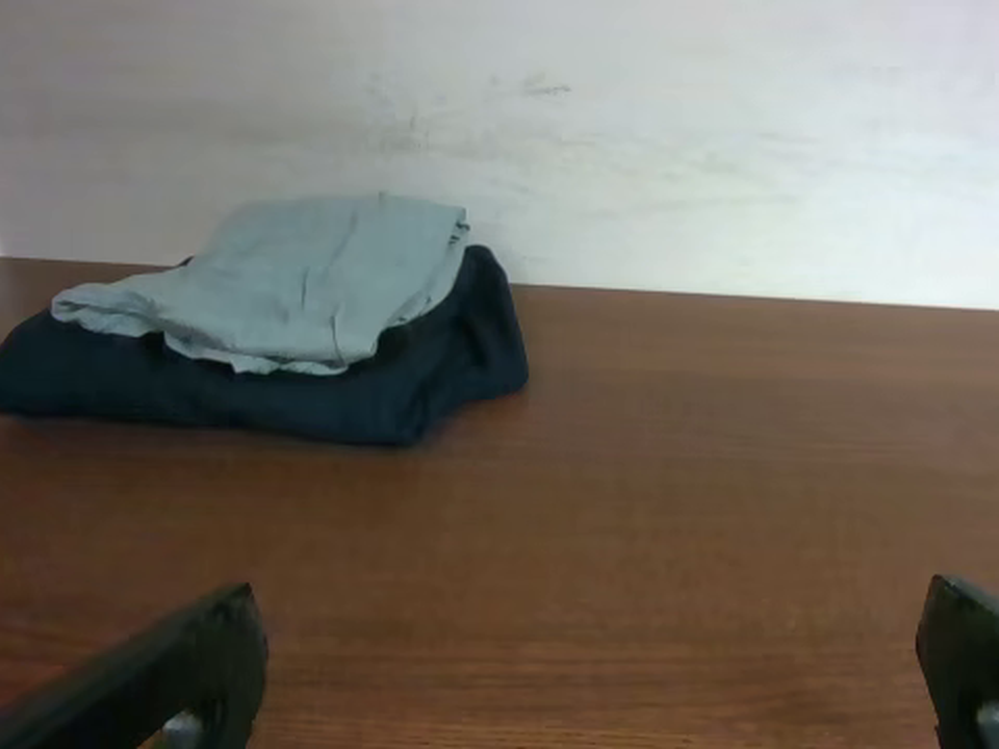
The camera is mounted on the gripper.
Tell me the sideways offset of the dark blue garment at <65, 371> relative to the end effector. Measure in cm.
left 31.4cm

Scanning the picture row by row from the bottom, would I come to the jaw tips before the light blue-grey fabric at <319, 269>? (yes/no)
yes

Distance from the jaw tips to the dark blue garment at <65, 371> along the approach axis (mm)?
284mm

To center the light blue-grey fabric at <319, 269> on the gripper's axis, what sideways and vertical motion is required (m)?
left 0.178m, then down 0.058m

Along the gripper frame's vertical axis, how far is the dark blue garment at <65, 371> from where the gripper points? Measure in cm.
down 10.0cm

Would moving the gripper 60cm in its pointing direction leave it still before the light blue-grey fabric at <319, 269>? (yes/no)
no

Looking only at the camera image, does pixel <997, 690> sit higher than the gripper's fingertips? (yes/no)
no

